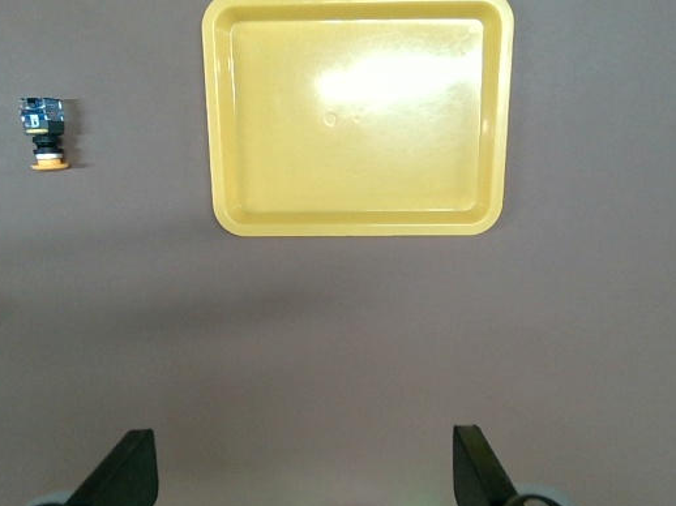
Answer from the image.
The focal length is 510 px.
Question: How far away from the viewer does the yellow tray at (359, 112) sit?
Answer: About 57.8 centimetres.

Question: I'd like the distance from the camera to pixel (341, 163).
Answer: About 59.3 centimetres.

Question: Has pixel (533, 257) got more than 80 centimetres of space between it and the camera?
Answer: No.

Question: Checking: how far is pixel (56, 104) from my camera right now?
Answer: About 57.3 centimetres.

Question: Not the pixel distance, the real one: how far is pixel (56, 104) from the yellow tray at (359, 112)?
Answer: About 34.6 centimetres.

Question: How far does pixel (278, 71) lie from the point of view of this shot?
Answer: About 57.0 centimetres.

